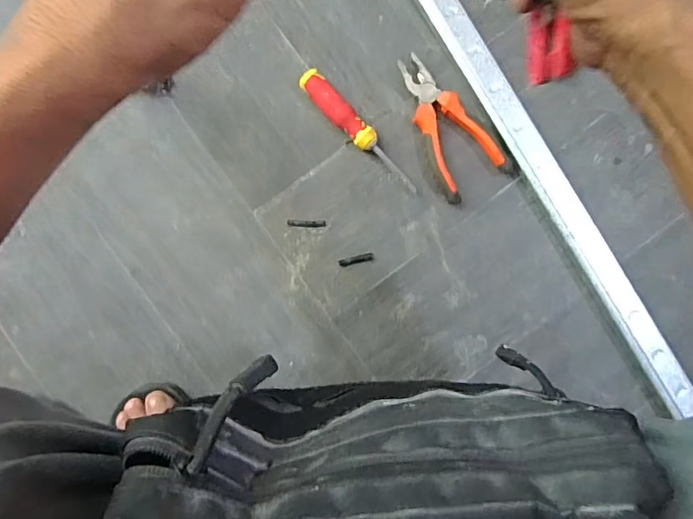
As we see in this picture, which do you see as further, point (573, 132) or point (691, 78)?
point (573, 132)

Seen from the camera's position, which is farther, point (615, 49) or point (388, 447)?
point (615, 49)

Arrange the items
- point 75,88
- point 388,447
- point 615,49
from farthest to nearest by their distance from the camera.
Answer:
1. point 615,49
2. point 388,447
3. point 75,88

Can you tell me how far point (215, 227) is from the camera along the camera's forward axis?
1.967ft

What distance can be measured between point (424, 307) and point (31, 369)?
1.487 ft

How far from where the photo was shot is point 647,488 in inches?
8.36

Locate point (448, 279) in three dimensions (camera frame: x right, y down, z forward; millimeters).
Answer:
(119, 23, 611)

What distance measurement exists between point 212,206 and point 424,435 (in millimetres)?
440

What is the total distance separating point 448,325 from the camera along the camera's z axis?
611 millimetres

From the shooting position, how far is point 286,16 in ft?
1.980

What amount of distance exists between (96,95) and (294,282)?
42.0cm

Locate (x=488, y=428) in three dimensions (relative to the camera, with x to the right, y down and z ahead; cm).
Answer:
(6.3, 7.5, 23.3)

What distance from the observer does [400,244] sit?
0.607 m

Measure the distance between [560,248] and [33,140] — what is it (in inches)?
22.12

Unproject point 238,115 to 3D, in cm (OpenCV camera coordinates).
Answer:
(-12.5, -16.7, 60.2)

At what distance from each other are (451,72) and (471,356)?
1.096 ft

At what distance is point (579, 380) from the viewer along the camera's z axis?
617 millimetres

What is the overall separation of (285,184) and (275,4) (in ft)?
0.683

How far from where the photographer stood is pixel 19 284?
1.941ft

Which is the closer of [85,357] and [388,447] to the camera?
[388,447]

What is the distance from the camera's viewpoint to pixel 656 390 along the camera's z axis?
0.599 metres

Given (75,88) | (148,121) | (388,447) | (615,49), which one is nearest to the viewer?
(75,88)

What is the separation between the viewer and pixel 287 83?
60.4cm
